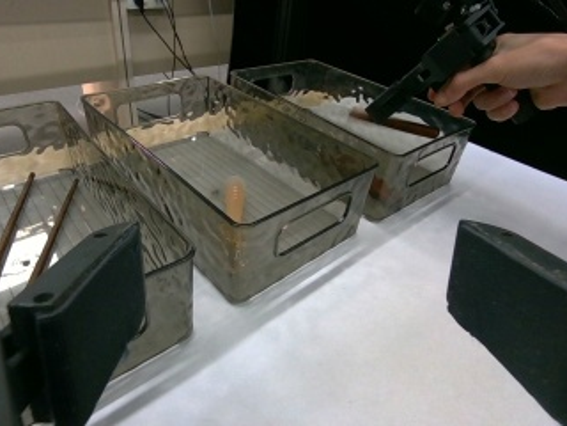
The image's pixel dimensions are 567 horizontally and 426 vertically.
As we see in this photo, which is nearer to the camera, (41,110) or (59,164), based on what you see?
(41,110)

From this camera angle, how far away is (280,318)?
28.1cm

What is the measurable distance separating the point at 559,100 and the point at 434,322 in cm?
22.7

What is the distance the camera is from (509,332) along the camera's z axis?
78 millimetres

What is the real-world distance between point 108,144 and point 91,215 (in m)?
0.071

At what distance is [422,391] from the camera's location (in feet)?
0.813

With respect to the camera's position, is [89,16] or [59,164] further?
[89,16]

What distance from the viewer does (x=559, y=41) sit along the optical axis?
1.071 ft

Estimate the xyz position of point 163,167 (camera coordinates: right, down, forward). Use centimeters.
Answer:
(-9.0, -3.4, 28.5)

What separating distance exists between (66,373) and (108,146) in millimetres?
342

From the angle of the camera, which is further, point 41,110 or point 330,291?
point 41,110

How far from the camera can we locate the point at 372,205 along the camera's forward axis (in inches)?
15.03

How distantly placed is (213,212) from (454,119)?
0.324 meters

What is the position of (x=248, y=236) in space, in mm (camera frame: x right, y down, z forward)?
(-23, 15, 247)

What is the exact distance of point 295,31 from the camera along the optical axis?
47.31 inches

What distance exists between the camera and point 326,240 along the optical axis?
328 millimetres

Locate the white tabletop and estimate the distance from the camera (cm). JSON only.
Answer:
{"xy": [387, 354], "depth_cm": 26.7}

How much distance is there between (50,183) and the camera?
1.233ft
